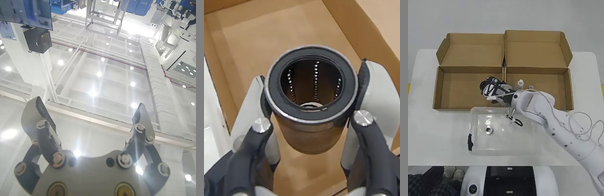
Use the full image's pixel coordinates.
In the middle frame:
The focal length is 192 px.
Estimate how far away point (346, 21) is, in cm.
30.7
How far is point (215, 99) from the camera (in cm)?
26.2
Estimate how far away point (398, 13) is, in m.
0.33
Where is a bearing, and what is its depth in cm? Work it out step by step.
Location: (309, 130)
Edges: (275, 116), (357, 77)
Span in pixels = √((357 - 275)² + (116 - 77)²) = 91 px
True span ≈ 5.1 cm
Depth = focal length · true span / span in pixels = 192 · 5.1 / 91 = 10.8 cm
